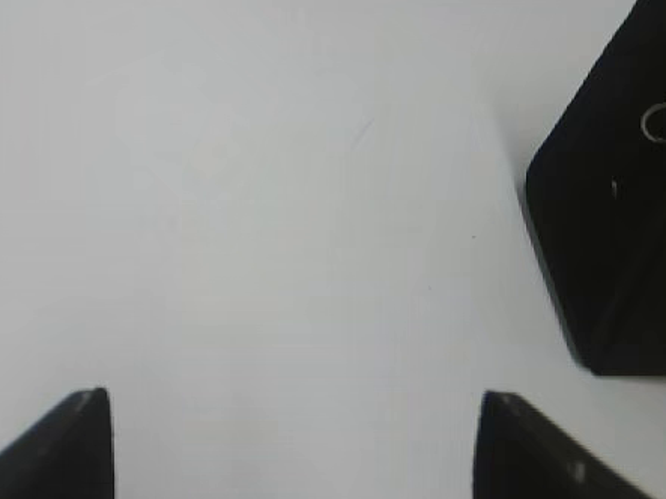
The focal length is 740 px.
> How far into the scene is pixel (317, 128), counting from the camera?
About 0.581m from the camera.
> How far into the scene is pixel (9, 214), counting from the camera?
About 0.481m from the camera.
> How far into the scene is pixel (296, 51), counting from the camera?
About 0.652m from the camera.
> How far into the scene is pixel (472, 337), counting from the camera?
About 0.460m from the camera.
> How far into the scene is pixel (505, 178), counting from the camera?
About 0.566m from the camera.
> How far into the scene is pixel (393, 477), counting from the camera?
About 0.391m from the camera.
